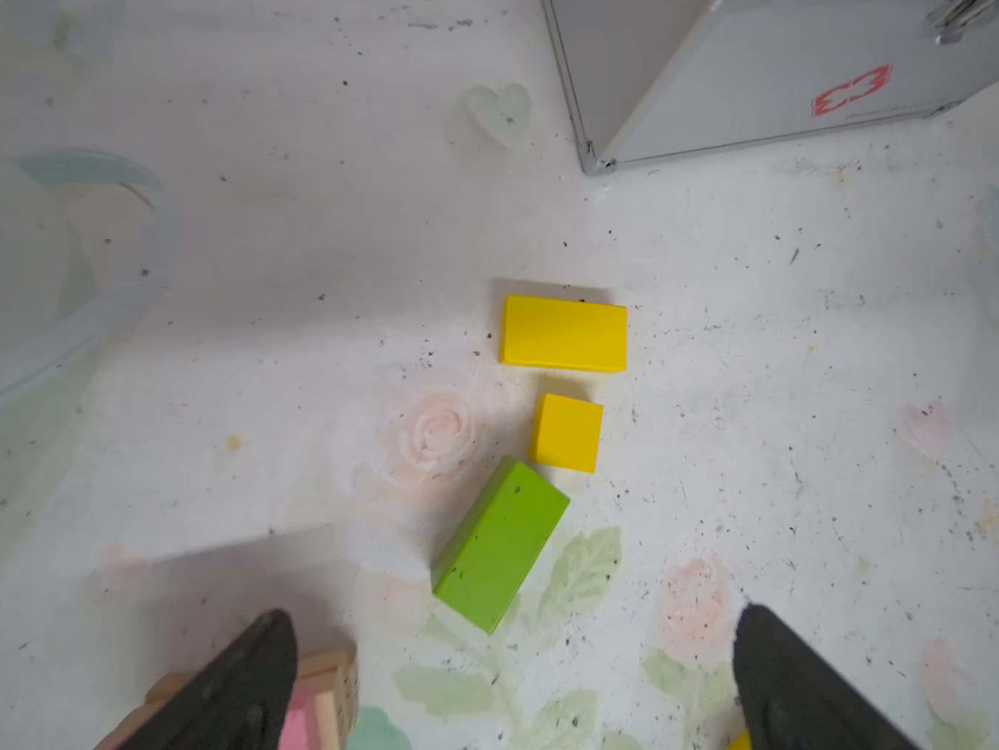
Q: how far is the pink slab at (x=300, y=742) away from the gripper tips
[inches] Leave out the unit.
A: 4.4
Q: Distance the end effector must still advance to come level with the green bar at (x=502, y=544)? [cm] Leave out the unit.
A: 8.8
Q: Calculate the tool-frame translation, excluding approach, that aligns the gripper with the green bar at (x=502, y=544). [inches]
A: 0.2 left, then 2.6 down
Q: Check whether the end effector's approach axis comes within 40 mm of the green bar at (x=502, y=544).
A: No
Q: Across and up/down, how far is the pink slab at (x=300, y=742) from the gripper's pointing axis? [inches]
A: 2.7 left, then 3.3 down
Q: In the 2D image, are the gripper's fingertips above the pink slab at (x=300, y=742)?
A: Yes
